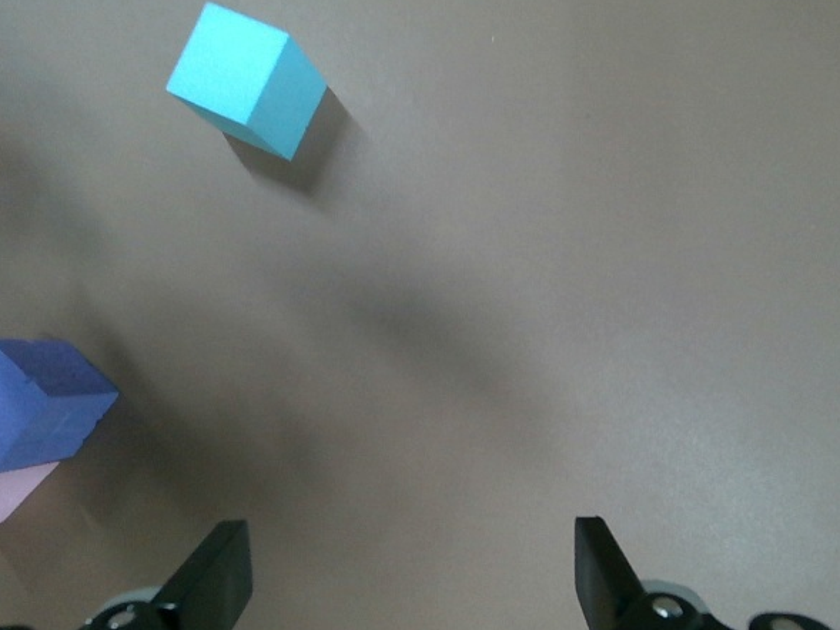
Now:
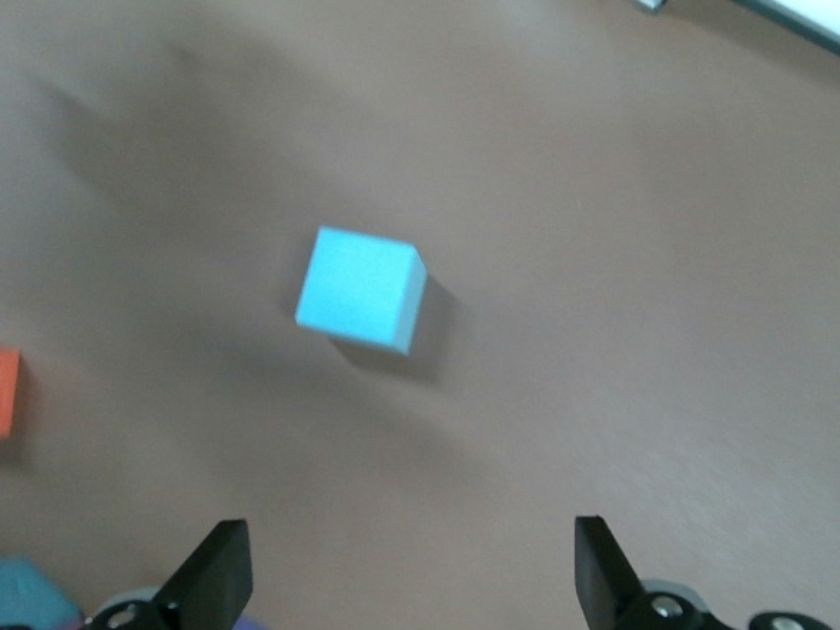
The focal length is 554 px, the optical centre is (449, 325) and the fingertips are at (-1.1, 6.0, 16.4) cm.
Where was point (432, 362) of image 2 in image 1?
[315, 176]
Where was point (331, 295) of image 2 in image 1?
[203, 68]
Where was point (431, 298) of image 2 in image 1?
[326, 111]
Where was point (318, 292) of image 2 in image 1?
[193, 64]
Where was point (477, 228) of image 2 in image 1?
[384, 48]
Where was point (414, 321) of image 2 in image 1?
[303, 128]
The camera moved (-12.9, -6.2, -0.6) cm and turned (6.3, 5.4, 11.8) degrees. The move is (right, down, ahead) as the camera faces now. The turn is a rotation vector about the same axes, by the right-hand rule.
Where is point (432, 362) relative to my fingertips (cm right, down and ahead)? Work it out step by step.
Match in image 1: (315, 176)
Lens distortion: small
With the camera's turn undone = (315, 176) rotated by (-6.3, -5.4, -11.8) degrees = (240, 272)
Parallax in x = 240 − 432 = -192 px
Pixels from centre = 240 − 449 = -209 px
Depth = (focal length × move right − pixels from centre × move ahead) / parallax = (554 × (-12.9) − (-209) × (-0.6)) / (-192) = (-7146.6 − 125.4) / (-192) = -7272 / (-192) = 37.9 cm
Right of the camera = (x − centre x) × depth / focal length = (432 − 449) × 37.9 / 554 = -1.2 cm
Down from the camera = (y − centre y) × depth / focal length = (362 − 325) × 37.9 / 554 = 2.5 cm
From the fingertips = (right, down, depth) − fingertips = (-1.2, 2.5, 37.9) − (-1.1, 6.0, 16.4) = (-0.1, -3.5, 21.5) cm
Between the fingers? no
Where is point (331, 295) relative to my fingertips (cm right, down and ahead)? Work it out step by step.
Match in image 1: (203, 68)
Lens distortion: small
With the camera's turn undone = (203, 68) rotated by (-6.3, -5.4, -11.8) degrees = (106, 188)
Parallax in x = 106 − 331 = -225 px
Pixels from centre = 106 − 449 = -343 px
Depth = (focal length × move right − pixels from centre × move ahead) / parallax = (554 × (-12.9) − (-343) × (-0.6)) / (-225) = (-7146.6 − 205.8) / (-225) = -7352.4 / (-225) = 32.7 cm
Right of the camera = (x − centre x) × depth / focal length = (331 − 449) × 32.7 / 554 = -7.0 cm
Down from the camera = (y − centre y) × depth / focal length = (295 − 325) × 32.7 / 554 = -1.8 cm
From the fingertips = (right, down, depth) − fingertips = (-7.0, -1.8, 32.7) − (-1.1, 6.0, 16.4) = (-5.9, -7.8, 16.3) cm
Between the fingers? no
